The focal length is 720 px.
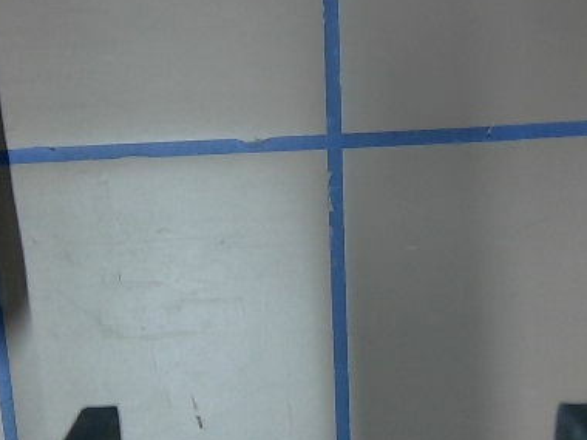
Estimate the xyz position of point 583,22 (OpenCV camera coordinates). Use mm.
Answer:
(182, -124, 460)

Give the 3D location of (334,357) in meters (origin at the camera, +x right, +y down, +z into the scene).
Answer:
(0.028, 0.095, 0.494)

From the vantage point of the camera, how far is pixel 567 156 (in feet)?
1.549

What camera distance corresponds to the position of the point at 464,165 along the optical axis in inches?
18.67

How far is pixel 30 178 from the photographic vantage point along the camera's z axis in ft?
1.572

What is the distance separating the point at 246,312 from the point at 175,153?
0.117 m

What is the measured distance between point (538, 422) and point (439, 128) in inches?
8.48

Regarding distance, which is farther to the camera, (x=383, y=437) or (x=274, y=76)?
(x=383, y=437)

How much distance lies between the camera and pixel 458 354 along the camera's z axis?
0.493 meters

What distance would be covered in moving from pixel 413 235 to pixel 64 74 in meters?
0.251

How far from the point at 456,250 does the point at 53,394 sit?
0.972 feet

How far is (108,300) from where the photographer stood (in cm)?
49.1

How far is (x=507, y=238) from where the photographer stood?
481 millimetres

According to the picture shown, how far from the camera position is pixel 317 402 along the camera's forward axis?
49.9 centimetres

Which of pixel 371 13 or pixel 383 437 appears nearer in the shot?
pixel 371 13

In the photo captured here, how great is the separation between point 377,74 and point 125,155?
17.2 centimetres

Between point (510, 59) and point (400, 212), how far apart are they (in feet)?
0.389

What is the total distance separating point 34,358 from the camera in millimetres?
498

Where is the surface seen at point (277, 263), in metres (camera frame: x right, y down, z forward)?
(-0.011, 0.029, 0.485)

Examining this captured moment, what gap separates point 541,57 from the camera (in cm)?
46.4
